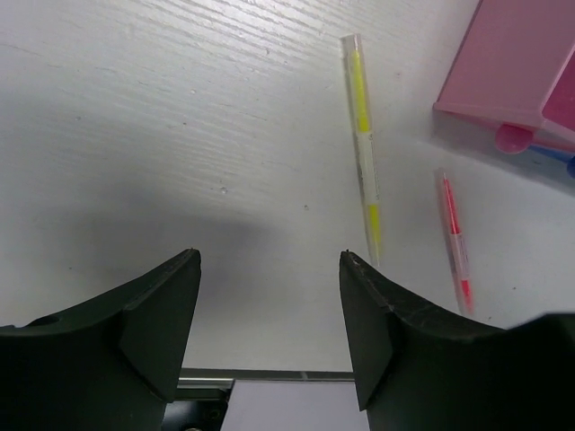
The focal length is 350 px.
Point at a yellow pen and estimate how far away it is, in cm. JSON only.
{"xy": [352, 42], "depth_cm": 19.6}
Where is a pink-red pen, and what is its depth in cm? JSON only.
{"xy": [464, 291], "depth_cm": 30.2}
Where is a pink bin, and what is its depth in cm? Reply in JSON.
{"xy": [512, 75], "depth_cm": 17.8}
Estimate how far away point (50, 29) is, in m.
0.155
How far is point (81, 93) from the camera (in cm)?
16.8
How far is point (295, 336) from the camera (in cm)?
26.6
